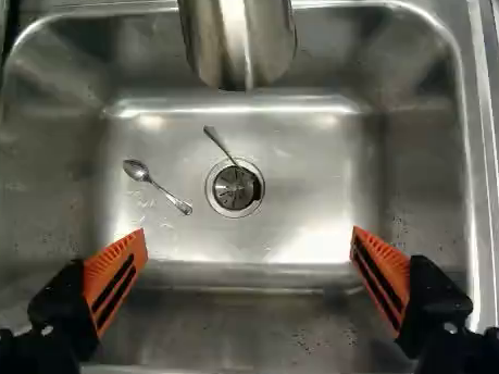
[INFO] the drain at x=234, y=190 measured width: 0.113m
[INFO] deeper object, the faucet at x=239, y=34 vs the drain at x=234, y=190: the drain
